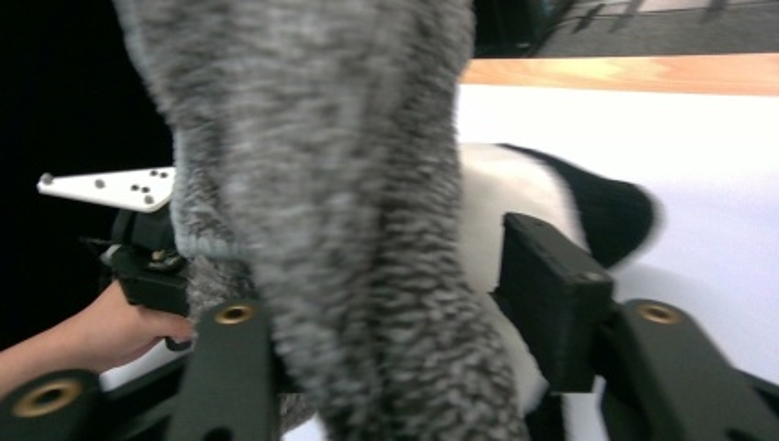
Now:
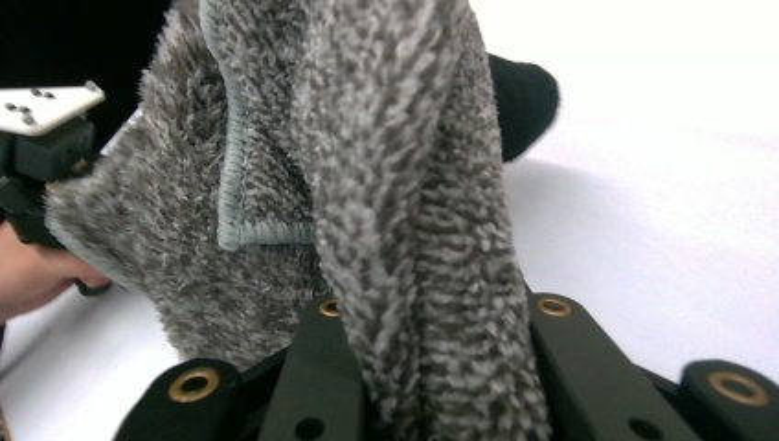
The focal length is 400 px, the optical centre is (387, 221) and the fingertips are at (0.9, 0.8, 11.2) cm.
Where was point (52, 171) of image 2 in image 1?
[160, 242]
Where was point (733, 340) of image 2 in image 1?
out of view
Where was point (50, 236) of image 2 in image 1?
[154, 298]
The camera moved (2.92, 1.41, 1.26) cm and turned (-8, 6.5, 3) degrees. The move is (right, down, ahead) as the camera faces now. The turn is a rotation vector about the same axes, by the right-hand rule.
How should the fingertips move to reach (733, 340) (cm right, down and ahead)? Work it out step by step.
Match in image 1: out of view, so can't triangulate
Estimated depth ≈ 16.5 cm
Right of the camera ≈ 14.4 cm
Down from the camera ≈ 5.0 cm
From the fingertips = (right, down, depth) − fingertips = (14.4, 5.0, 16.5) − (0.9, 0.8, 11.2) = (13.5, 4.2, 5.3) cm
Would closing now pinch that exact spot? no
